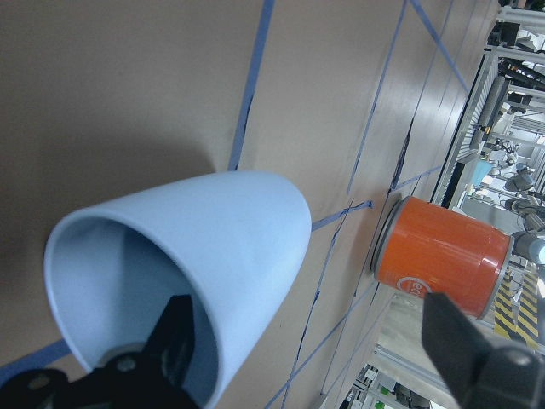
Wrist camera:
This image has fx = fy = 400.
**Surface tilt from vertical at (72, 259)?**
86 degrees.

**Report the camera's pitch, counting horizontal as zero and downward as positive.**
25 degrees.

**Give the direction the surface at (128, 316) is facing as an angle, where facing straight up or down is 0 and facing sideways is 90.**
38 degrees.

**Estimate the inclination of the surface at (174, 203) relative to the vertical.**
12 degrees.

